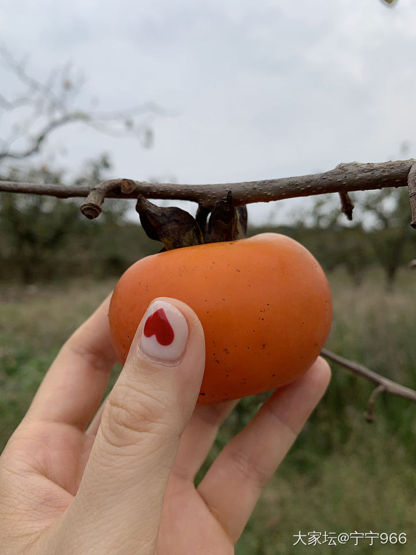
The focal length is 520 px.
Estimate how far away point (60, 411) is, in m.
0.202
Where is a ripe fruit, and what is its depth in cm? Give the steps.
Pixel: (236, 309)
Opposite edges: (114, 290), (329, 325)
Size in the image = √((329 − 114)² + (325 − 290)²) = 218 px
True size ≈ 5.5 cm
Depth = focal length × true size / size in the image = 520 × 5.5 / 218 = 13.1 cm
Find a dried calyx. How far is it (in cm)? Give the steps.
Pixel: (191, 226)
Opposite edges: (141, 223), (247, 223)
Size in the image = 247 − 141 = 106 px
True size ≈ 2.9 cm
Depth = focal length × true size / size in the image = 520 × 2.9 / 106 = 14.2 cm
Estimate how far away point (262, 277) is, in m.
0.130
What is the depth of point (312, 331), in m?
0.135
